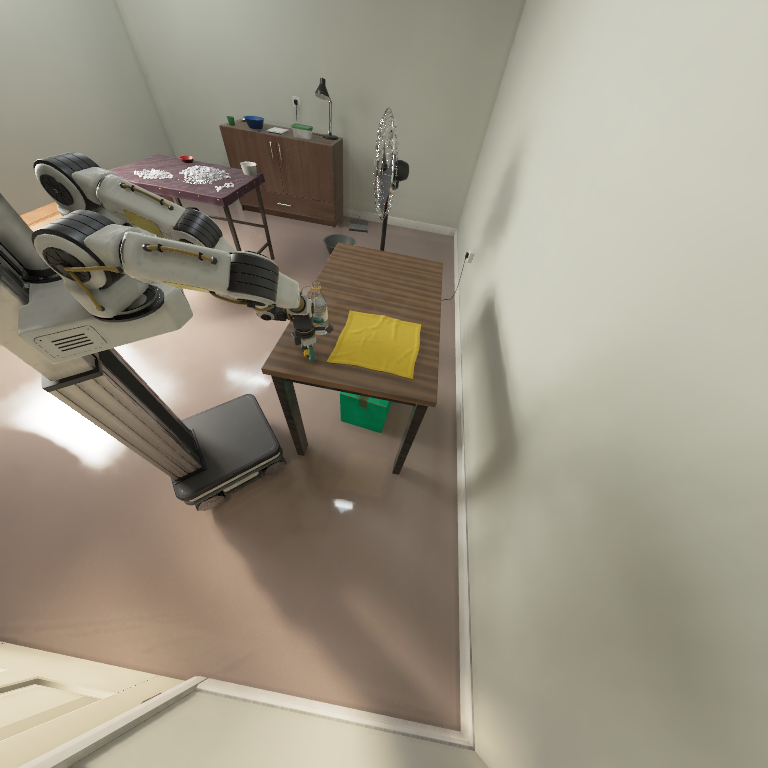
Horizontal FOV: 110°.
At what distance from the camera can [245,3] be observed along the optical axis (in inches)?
96.60

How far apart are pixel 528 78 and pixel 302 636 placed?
10.807ft

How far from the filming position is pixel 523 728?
69.1 centimetres

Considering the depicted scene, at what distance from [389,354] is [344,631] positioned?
44.94 inches

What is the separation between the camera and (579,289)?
0.809m

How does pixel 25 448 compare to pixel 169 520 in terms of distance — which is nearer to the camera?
pixel 169 520

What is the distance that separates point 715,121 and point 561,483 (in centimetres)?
80.7

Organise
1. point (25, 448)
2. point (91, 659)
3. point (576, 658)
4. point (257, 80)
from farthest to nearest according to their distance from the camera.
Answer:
1. point (257, 80)
2. point (25, 448)
3. point (91, 659)
4. point (576, 658)

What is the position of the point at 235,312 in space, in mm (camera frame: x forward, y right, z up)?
(2223, -1227, 591)

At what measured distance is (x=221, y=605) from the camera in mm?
1107

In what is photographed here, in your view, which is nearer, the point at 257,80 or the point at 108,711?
the point at 108,711

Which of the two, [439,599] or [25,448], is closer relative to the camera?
[439,599]

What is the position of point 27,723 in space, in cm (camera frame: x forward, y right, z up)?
(59.9, -79.4, -75.6)

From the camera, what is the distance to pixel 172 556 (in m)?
1.188

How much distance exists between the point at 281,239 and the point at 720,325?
3.512 m

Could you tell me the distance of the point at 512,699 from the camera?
75.3 centimetres

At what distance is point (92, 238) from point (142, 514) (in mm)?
1369

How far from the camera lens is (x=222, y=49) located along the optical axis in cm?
269.2

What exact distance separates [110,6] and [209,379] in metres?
3.864

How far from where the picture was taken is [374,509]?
1.399 metres

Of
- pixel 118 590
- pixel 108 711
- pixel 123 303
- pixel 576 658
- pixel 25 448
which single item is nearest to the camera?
pixel 123 303

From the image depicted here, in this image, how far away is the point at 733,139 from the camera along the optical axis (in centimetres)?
47.0

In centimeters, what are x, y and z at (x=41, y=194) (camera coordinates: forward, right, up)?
(231.7, -294.9, 163.1)
